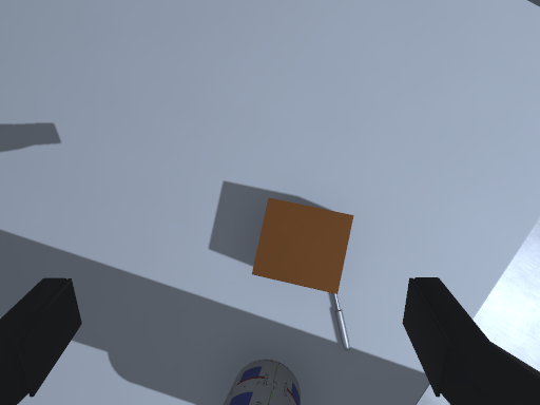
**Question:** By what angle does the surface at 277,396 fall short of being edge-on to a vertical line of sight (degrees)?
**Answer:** 0 deg

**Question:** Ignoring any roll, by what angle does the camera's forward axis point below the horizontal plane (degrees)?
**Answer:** 83 deg

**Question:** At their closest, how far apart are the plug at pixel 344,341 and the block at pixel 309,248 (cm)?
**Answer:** 0.5 centimetres

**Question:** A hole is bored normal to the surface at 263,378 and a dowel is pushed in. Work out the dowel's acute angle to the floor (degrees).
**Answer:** 0 deg

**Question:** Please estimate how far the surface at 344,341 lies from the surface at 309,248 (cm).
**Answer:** 10.4 centimetres

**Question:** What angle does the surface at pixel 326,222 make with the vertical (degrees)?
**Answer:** 90 deg

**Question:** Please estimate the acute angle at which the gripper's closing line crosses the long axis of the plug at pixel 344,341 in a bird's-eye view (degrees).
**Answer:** 78 deg

